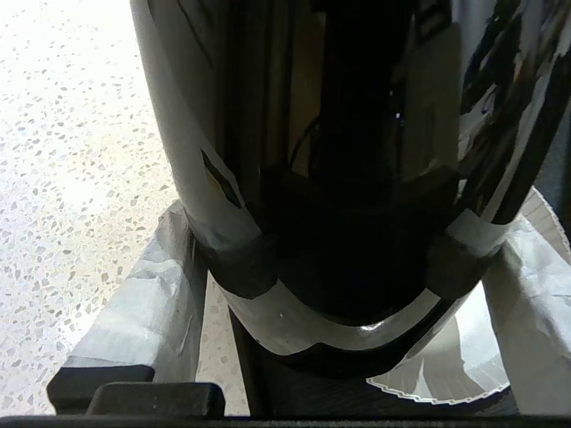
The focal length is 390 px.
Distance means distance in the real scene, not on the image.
Question: Quick check: how far is the spot at pixel <10, 169> from the spot at pixel <9, 185>?
Answer: 1.2 cm.

Question: Estimate how far from the lens the spot at pixel <35, 332> is.
a. 12.6 cm b. 25.1 cm c. 17.8 cm
Answer: c. 17.8 cm

Question: farther from camera: the spot at pixel <392, 405> or the spot at pixel <92, 97>?
a. the spot at pixel <392, 405> b. the spot at pixel <92, 97>
Answer: b. the spot at pixel <92, 97>

Question: Estimate depth: the spot at pixel <144, 167>.
a. 10.3 cm b. 21.3 cm
Answer: b. 21.3 cm

Question: what is distance of the spot at pixel <10, 169> to the camera
a. 8.0 cm b. 38.2 cm c. 22.7 cm d. 13.5 cm
Answer: c. 22.7 cm

Question: Depth to the spot at pixel <9, 185>, please.
a. 22.1 cm b. 93.5 cm c. 192.2 cm d. 45.5 cm
Answer: a. 22.1 cm

